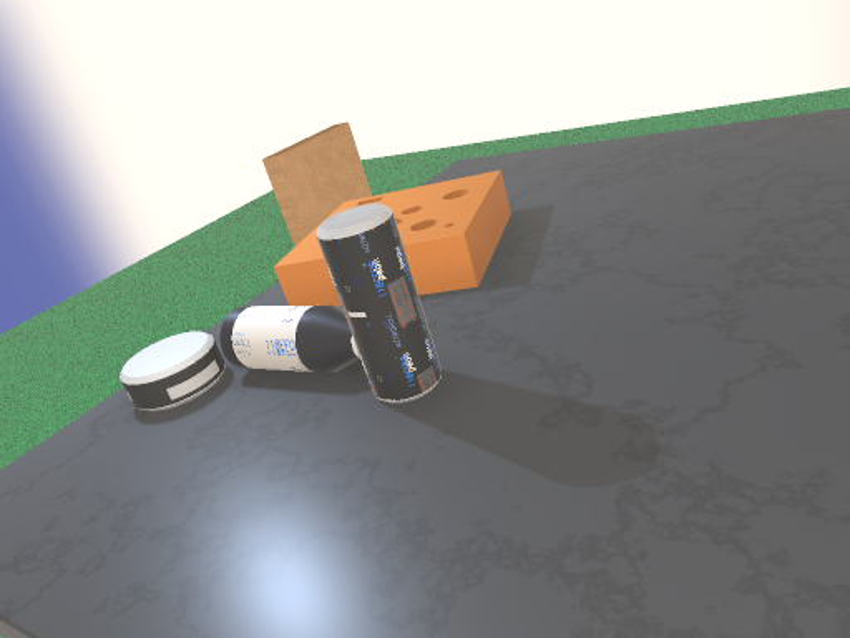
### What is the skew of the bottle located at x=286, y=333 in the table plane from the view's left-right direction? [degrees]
30

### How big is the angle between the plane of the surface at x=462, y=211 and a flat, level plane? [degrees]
0

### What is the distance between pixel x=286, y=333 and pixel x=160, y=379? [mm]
120

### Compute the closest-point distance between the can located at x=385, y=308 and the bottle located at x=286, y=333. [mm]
6

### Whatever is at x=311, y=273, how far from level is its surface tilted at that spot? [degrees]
90

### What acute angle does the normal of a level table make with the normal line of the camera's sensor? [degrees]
66

